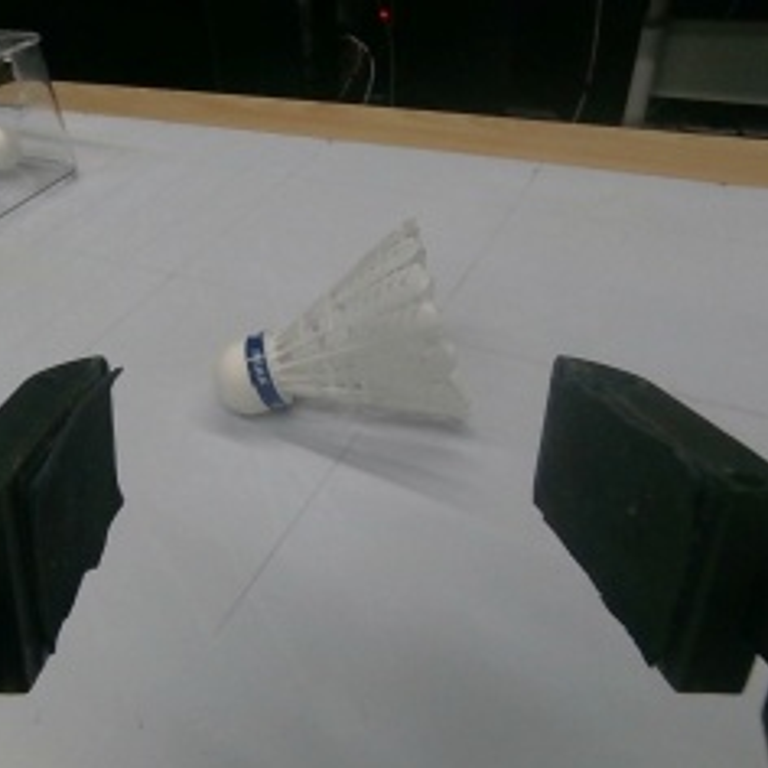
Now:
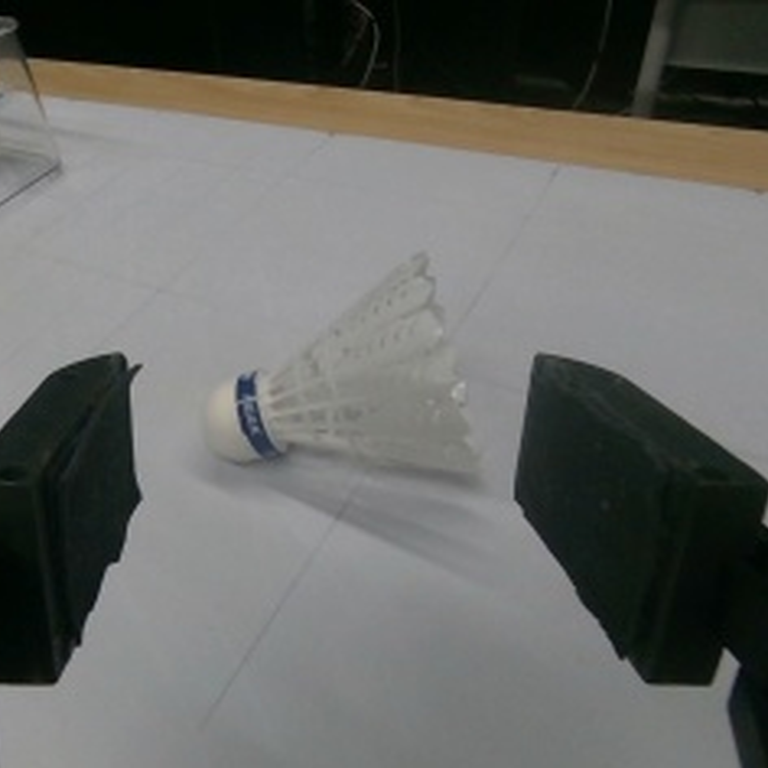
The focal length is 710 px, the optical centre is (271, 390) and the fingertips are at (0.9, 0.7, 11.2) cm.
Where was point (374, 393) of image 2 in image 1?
[369, 342]
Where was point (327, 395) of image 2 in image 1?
[327, 347]
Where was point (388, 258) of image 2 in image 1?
[382, 231]
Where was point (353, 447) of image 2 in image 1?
[352, 395]
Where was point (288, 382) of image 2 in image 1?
[292, 338]
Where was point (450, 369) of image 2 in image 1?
[439, 321]
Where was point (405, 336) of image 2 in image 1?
[396, 288]
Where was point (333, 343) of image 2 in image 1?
[331, 302]
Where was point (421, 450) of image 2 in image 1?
[414, 394]
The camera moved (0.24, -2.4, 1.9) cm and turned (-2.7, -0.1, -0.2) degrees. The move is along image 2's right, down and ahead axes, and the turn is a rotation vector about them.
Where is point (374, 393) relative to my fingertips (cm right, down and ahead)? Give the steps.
Same point in image 1: (369, 342)
Lens distortion: small
Without the rotation = (369, 342) rotated by (2.7, 0.1, 0.2) degrees = (371, 309)
Shift in y = 309 − 393 = -84 px
Pixels from centre = 309 − 390 = -81 px
Depth = (focal length × move down − pixels from centre × move ahead) ÷ shift = (710 × (-2.4) − (-81) × 1.9) ÷ (-84) = (-1704 − (-153.9)) ÷ (-84) = -1550.1 ÷ (-84) = 18.5 cm
Right of the camera = (x − centre x) × depth ÷ focal length = (374 − 271) × 18.5 ÷ 710 = 2.7 cm
Down from the camera = (y − centre y) × depth ÷ focal length = (393 − 390) × 18.5 ÷ 710 = 0.1 cm
Offset = (right, down, depth) − fingertips = (2.7, 0.1, 18.5) − (0.9, 0.7, 11.2) = (1.8, -0.6, 7.3) cm
Would closing now pinch that exact spot? no
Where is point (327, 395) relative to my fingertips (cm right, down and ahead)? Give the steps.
Same point in image 1: (327, 347)
Lens distortion: small
Without the rotation = (327, 347) rotated by (2.7, 0.1, 0.2) degrees = (329, 313)
Shift in y = 313 − 395 = -82 px
Pixels from centre = 313 − 390 = -77 px
Depth = (focal length × move down − pixels from centre × move ahead) ÷ shift = (710 × (-2.4) − (-77) × 1.9) ÷ (-82) = (-1704 − (-146.3)) ÷ (-82) = -1557.7 ÷ (-82) = 19.0 cm
Right of the camera = (x − centre x) × depth ÷ focal length = (327 − 271) × 19.0 ÷ 710 = 1.5 cm
Down from the camera = (y − centre y) × depth ÷ focal length = (395 − 390) × 19.0 ÷ 710 = 0.1 cm
Offset = (right, down, depth) − fingertips = (1.5, 0.1, 19.0) − (0.9, 0.7, 11.2) = (0.6, -0.6, 7.8) cm
Would closing now pinch that exact spot? no
